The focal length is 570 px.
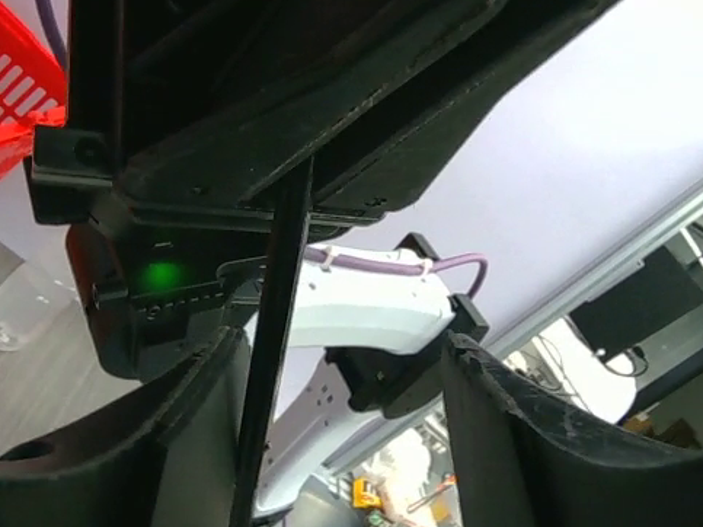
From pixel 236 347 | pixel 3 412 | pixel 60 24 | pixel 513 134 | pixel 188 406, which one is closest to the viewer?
pixel 188 406

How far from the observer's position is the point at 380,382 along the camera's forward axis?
44.2cm

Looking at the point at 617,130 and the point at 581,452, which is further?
the point at 617,130

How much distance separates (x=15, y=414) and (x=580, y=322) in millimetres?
890

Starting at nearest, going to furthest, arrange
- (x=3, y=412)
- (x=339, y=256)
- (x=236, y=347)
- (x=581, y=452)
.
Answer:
(x=581, y=452), (x=236, y=347), (x=339, y=256), (x=3, y=412)

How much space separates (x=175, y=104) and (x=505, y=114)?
2.336ft

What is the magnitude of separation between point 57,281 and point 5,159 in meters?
0.135

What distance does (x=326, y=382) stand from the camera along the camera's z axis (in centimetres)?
48.7

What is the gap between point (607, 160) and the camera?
79.8 cm

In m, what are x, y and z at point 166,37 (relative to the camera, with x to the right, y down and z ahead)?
(-0.032, -0.040, 0.100)

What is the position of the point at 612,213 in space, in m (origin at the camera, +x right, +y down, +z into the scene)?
(0.384, -0.074, 0.835)

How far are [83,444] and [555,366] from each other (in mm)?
1106

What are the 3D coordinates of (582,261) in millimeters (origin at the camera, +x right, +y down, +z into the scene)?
(352, -3, 864)

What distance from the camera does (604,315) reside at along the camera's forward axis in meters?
1.024

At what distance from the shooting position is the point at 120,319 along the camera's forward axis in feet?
0.729

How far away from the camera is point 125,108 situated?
0.106 meters

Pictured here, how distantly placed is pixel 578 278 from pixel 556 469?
863mm

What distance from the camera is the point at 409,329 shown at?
1.266 feet

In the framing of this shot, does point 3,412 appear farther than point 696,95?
No

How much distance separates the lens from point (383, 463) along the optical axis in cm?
101.4

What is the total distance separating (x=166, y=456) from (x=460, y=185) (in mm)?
742

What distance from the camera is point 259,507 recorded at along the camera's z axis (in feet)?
1.845

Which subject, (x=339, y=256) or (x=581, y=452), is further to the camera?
(x=339, y=256)
